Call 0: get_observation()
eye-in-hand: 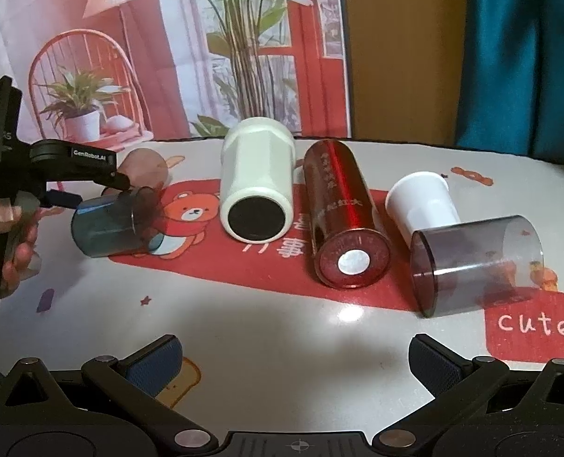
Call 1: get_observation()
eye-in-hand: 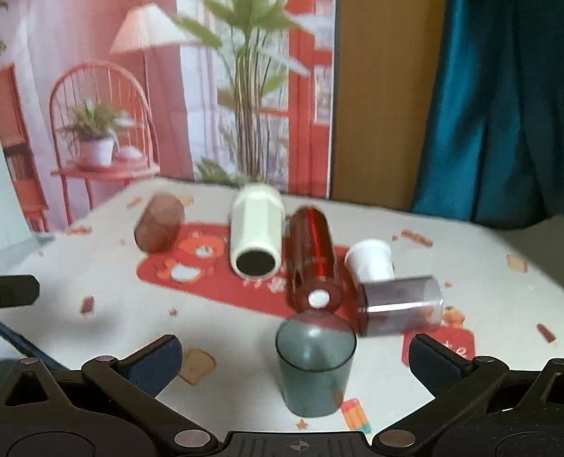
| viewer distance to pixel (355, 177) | 82.9 centimetres. |
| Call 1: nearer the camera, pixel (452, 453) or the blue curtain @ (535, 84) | Pixel (452, 453). |
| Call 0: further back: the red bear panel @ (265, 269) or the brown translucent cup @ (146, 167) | The brown translucent cup. |
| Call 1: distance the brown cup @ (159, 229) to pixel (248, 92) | 47.2 centimetres. |
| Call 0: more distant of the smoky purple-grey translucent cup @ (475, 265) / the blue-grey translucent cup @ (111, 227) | The blue-grey translucent cup. |
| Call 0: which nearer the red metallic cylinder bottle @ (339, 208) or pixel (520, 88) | The red metallic cylinder bottle @ (339, 208). |
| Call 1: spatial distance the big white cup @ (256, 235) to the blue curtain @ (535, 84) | 46.3 centimetres. |
